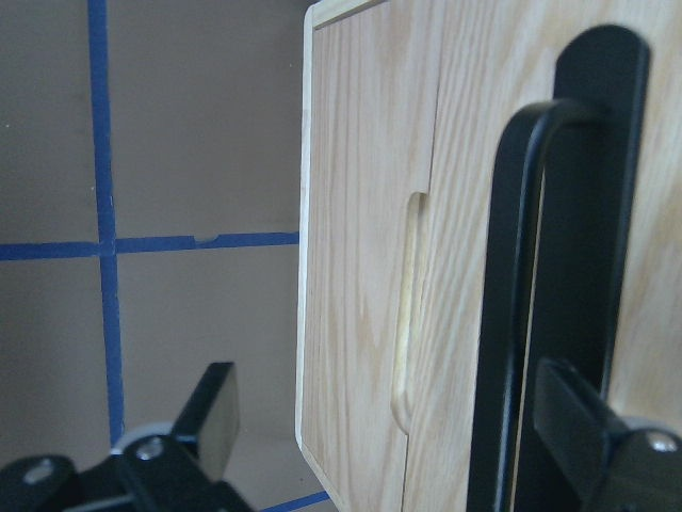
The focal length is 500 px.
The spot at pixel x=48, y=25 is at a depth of 10.9 inches.
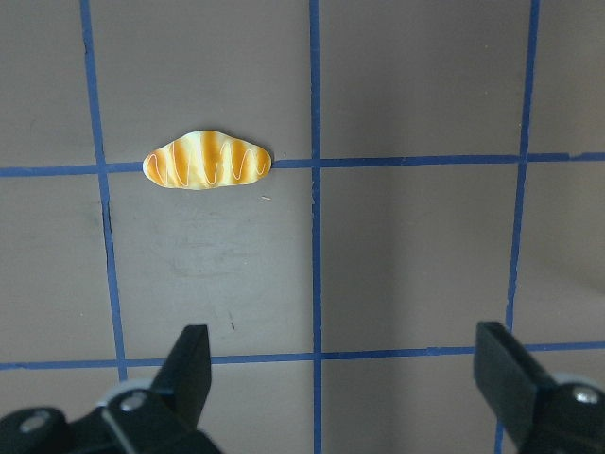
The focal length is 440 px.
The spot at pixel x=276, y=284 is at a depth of 20.7 inches.
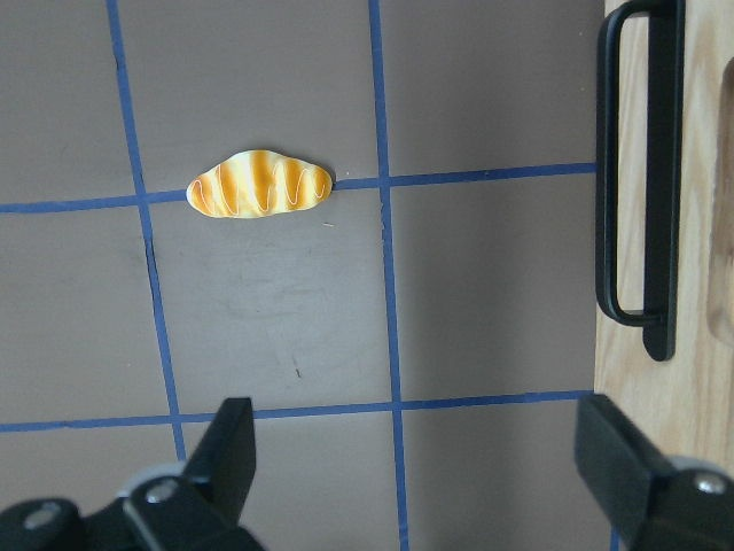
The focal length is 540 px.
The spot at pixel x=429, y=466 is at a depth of 23.3 inches.
